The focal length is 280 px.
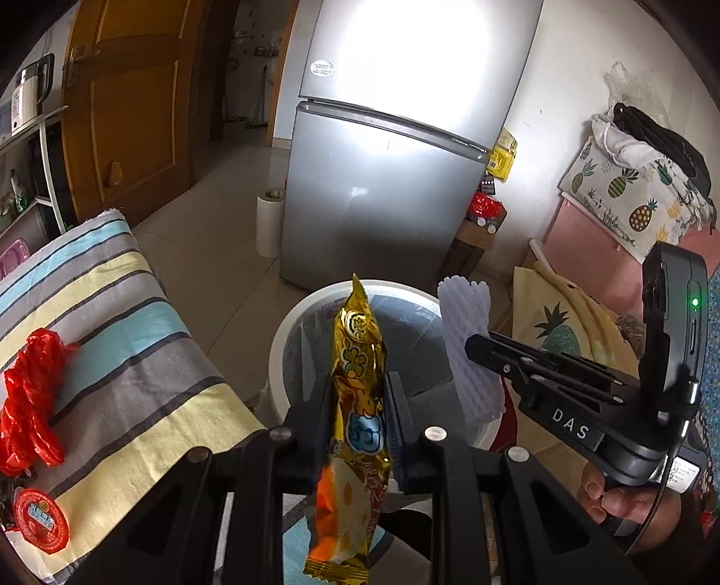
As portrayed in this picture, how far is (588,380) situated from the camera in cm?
13.1

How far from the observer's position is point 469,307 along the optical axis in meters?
0.191

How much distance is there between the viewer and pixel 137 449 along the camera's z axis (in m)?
0.116

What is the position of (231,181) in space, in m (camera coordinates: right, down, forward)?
(-0.787, -0.815, 1.496)

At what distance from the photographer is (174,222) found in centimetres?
108.8

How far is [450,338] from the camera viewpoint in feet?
0.629

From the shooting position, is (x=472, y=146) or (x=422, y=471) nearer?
(x=422, y=471)

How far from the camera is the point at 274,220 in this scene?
0.929 m

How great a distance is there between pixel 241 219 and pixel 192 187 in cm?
57.8

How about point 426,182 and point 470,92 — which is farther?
point 426,182

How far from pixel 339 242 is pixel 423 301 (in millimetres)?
481

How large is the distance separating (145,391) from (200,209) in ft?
4.504

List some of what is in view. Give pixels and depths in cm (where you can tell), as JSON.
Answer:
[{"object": "bench", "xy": [113, 360]}, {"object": "white roll", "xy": [270, 221], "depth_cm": 92.7}, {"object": "gold snack wrapper", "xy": [356, 432], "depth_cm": 9.9}, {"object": "small round red lid", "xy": [41, 527]}, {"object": "crumpled red plastic bag", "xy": [29, 396]}]

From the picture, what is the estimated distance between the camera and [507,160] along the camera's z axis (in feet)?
2.705

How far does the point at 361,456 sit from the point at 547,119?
1.294 metres

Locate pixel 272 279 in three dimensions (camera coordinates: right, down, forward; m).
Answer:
(-0.301, -0.110, 0.970)

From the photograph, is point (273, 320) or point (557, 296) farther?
point (273, 320)

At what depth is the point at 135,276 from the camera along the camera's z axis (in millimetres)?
208
